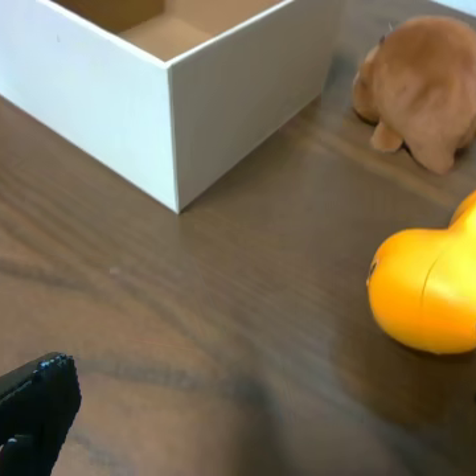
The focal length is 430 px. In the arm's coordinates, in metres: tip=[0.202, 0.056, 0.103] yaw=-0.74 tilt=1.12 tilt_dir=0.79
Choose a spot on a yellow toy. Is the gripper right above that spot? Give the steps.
Yellow toy: pixel (454, 275)
Spot straight below the gripper: below the image
Offset right in the image ≈ 0.084 m
Offset up in the image ≈ 0.075 m
Image right, in the arm's axes = (cos(yaw), sin(yaw)) = (cos(-0.74), sin(-0.74)) = (0.738, -0.674)
Image up, in the arm's axes = (-sin(yaw), cos(yaw)) = (0.674, 0.738)
Move = offset right × image right + offset up × image up = 0.084 × (0.738, -0.674) + 0.075 × (0.674, 0.738) = (0.113, -0.001) m
Goal = tip + move = (0.202, 0.056) + (0.113, -0.001) = (0.315, 0.055) m
Distance to move = √(0.113² + (-0.001)²) = 0.113 m
Lined up (within 0.02 m)? 0.113 ≥ 0.02, so no
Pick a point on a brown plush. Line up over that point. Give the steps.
Brown plush: pixel (427, 79)
Spot straight below the gripper: below the image
Offset right in the image ≈ 0.104 m
Offset up in the image ≈ 0.229 m
Image right, in the arm's axes = (cos(yaw), sin(yaw)) = (cos(-0.74), sin(-0.74)) = (0.738, -0.674)
Image up, in the arm's axes = (-sin(yaw), cos(yaw)) = (0.674, 0.738)
Move = offset right × image right + offset up × image up = 0.104 × (0.738, -0.674) + 0.229 × (0.674, 0.738) = (0.231, 0.099) m
Goal = tip + move = (0.202, 0.056) + (0.231, 0.099) = (0.433, 0.155) m
Distance to move = √(0.231² + 0.099²) = 0.251 m
Lined up before the move (within 0.02 m)? 0.251 ≥ 0.02, so no
